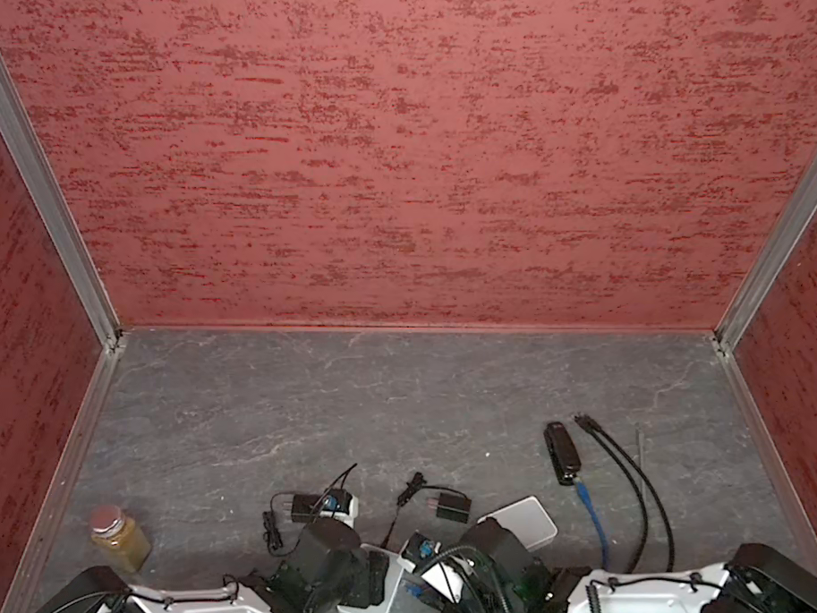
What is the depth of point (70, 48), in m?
0.87
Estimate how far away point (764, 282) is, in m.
1.17
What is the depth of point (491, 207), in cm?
105.8
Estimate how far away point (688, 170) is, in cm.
101.2
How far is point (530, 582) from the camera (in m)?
0.72
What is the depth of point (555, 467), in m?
1.04
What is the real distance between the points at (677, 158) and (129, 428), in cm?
98.6
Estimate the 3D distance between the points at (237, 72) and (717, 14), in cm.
63.9
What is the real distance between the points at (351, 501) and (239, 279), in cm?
53.0
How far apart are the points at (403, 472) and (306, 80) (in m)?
0.59
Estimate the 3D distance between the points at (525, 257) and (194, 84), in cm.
59.3
